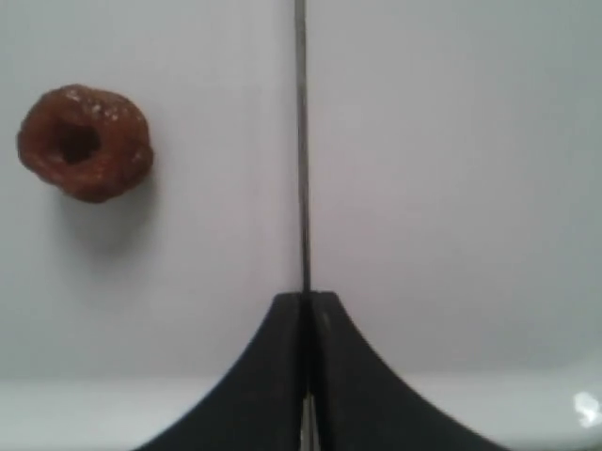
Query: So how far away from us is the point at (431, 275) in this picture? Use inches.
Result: That's 4.8 in.
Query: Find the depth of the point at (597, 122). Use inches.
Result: Looks like 4.6 in.
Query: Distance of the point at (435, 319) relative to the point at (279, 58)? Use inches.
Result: Just about 3.1 in.
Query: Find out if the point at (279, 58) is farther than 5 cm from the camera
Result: Yes
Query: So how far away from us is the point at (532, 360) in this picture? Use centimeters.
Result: Estimated at 13.0 cm.
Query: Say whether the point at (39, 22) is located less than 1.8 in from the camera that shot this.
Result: No
